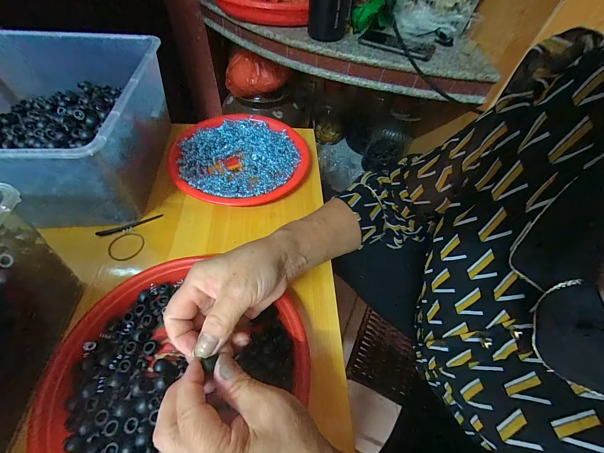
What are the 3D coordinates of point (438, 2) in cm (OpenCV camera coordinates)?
(33.6, -55.3, 63.9)

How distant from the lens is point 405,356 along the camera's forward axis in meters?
0.463

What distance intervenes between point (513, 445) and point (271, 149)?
1.475ft

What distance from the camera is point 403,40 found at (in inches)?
27.24

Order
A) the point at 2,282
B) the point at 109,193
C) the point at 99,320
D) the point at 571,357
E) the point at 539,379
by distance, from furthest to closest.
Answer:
1. the point at 109,193
2. the point at 99,320
3. the point at 2,282
4. the point at 539,379
5. the point at 571,357

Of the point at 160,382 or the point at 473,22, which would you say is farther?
the point at 473,22

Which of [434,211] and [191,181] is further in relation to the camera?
[191,181]

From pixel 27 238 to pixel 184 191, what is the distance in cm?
17.9

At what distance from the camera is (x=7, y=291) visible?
0.215 m

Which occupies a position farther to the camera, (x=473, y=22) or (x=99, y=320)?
(x=473, y=22)

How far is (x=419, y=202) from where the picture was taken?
11.70 inches

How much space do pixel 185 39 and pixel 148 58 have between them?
0.581m

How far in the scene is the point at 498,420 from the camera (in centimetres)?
19.6

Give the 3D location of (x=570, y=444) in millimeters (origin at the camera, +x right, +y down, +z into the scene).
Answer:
(162, 131, 155)

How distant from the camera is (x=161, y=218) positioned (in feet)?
1.242

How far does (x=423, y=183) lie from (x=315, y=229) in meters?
0.131

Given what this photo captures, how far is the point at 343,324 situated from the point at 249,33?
81.1cm

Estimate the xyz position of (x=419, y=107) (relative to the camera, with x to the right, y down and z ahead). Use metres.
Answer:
(0.392, -0.398, 0.867)

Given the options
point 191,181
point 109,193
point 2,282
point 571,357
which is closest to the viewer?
point 571,357

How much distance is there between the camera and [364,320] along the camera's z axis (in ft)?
1.582

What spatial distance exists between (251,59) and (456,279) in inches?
33.11

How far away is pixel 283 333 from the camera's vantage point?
280mm

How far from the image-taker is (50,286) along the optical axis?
9.91 inches
